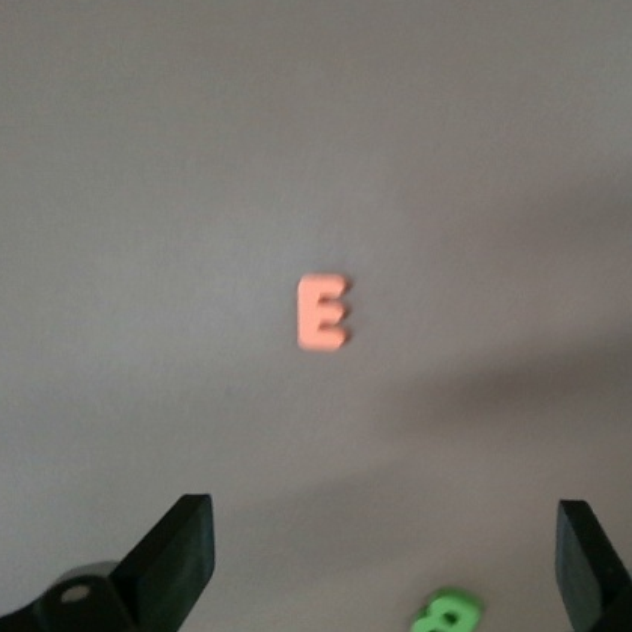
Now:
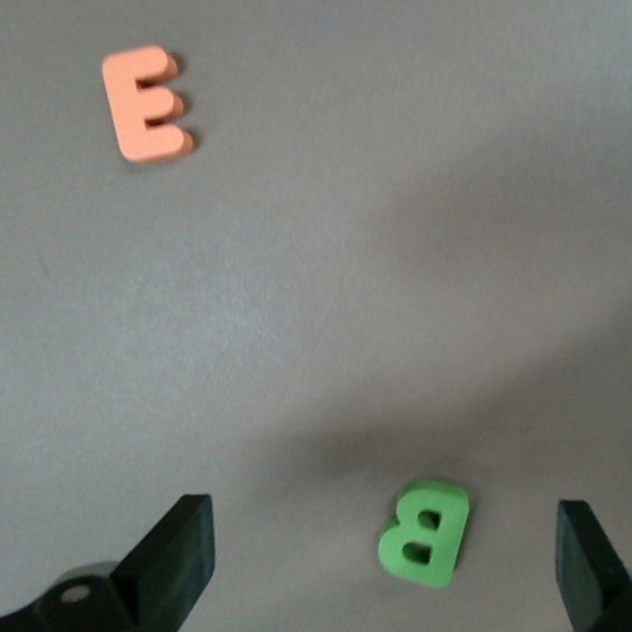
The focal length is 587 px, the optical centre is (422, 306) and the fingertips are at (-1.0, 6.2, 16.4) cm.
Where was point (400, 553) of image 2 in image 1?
out of view
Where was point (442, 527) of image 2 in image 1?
[458, 624]
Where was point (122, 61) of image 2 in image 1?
[314, 283]
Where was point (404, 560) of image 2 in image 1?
out of view
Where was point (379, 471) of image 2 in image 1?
[421, 578]
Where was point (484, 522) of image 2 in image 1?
[487, 625]
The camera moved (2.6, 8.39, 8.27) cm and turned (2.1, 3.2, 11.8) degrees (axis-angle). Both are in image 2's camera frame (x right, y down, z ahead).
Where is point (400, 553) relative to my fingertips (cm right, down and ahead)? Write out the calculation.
In image 1: out of view, so can't triangulate
Estimated depth ≈ 18.4 cm
Right of the camera = (x - centre x) · depth / focal length = (400 - 422) · 18.4 / 587 = -0.7 cm
Down from the camera = (y - centre y) · depth / focal length = (553 - 306) · 18.4 / 587 = 7.7 cm
Offset = (right, down, depth) - fingertips = (-0.7, 7.7, 18.4) - (-1.0, 6.2, 16.4) = (0.3, 1.5, 2.0) cm
Would closing now pinch that exact spot? no
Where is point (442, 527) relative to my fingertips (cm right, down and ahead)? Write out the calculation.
In image 1: (458, 624)
Lens distortion: small
Corrected for the turn = (458, 624) rotated by (-2.1, -3.2, -11.8) degrees = (493, 640)
Shift in y = 640 - 527 = 113 px
Pixels from centre = 640 - 306 = 334 px
Depth = (focal length · move down - pixels from centre · move ahead) / shift = (587 · 8.39 - 334 · 8.27) / 113 = (4924.93 - 2762.18) / 113 = 2162.75 / 113 = 19.1 cm
Right of the camera = (x - centre x) · depth / focal length = (442 - 422) · 19.1 / 587 = 0.7 cm
Down from the camera = (y - centre y) · depth / focal length = (527 - 306) · 19.1 / 587 = 7.2 cm
Offset = (right, down, depth) - fingertips = (0.7, 7.2, 19.1) - (-1.0, 6.2, 16.4) = (1.7, 1.0, 2.7) cm
Would closing now pinch that exact spot? no
